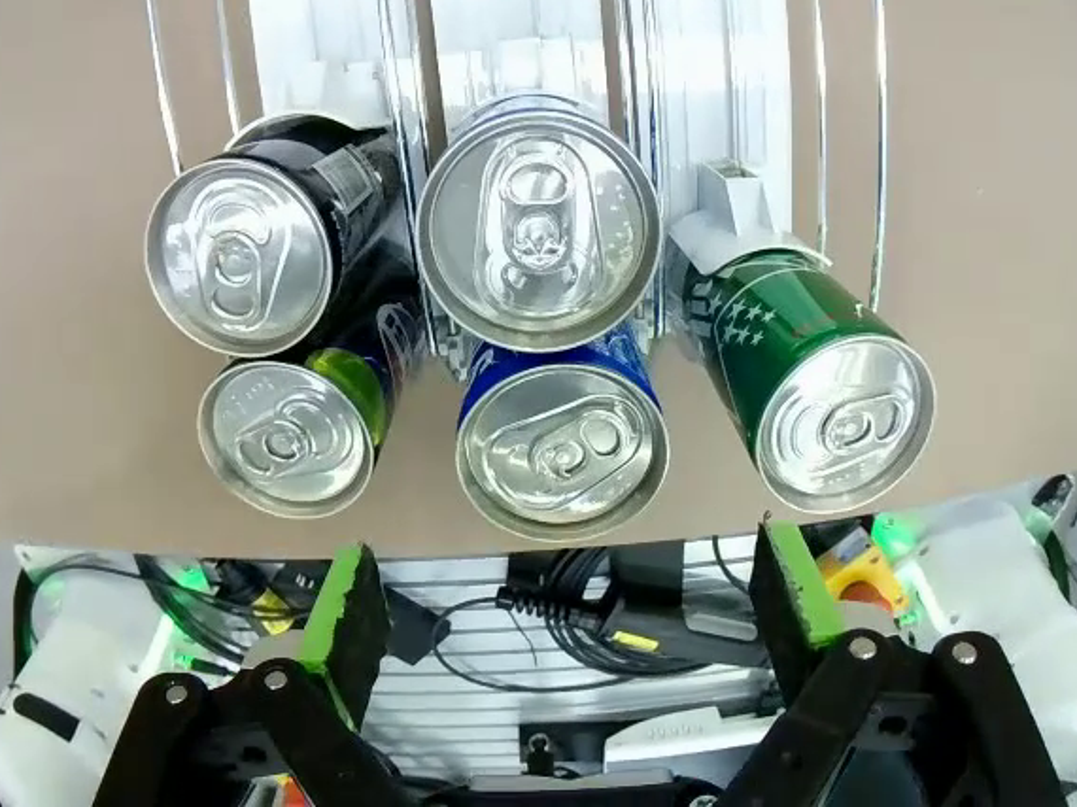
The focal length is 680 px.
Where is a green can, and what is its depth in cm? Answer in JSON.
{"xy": [828, 395], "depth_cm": 15.6}
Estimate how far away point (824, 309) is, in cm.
16.7
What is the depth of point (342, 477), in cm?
18.8
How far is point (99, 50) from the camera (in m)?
0.246
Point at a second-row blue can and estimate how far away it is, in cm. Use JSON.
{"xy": [564, 448], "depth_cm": 16.2}
